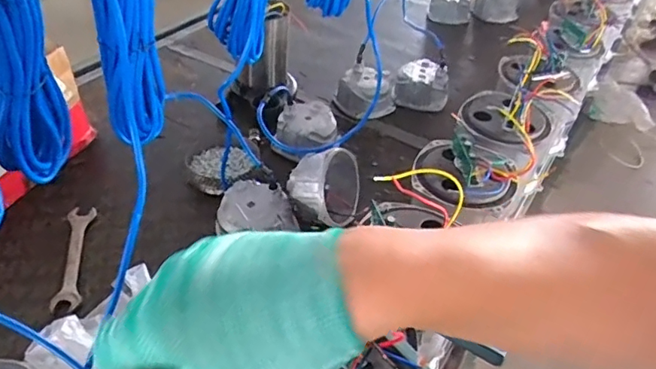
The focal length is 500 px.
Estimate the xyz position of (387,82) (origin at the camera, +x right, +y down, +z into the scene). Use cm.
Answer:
(14.0, -23.9, 118.2)

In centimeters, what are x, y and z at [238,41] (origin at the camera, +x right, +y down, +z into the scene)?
(-13.1, -20.8, 73.2)

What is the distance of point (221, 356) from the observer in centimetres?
21.7

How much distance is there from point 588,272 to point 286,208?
598 millimetres

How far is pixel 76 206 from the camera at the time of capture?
3.015ft

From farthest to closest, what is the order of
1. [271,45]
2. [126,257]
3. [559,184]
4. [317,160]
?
[559,184] → [271,45] → [317,160] → [126,257]

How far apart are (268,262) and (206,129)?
910mm

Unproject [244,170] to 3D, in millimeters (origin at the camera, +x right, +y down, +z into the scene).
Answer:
(-159, -27, 966)

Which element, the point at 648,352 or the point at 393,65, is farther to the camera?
the point at 393,65

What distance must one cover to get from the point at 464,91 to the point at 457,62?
0.10 m

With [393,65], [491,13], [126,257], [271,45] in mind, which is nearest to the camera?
[126,257]

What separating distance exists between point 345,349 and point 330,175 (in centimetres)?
71.2

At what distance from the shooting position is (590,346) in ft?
0.92

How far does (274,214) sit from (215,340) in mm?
595

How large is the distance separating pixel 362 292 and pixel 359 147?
864 mm

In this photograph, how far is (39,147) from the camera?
1.729 feet

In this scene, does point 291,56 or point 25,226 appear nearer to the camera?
point 25,226

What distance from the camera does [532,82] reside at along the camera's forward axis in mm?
814

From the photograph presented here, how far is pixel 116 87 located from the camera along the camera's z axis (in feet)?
1.83

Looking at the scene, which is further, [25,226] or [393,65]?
[393,65]

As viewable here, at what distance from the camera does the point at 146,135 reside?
1.983 ft

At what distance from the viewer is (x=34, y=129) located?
0.51m

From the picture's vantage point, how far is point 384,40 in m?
1.49
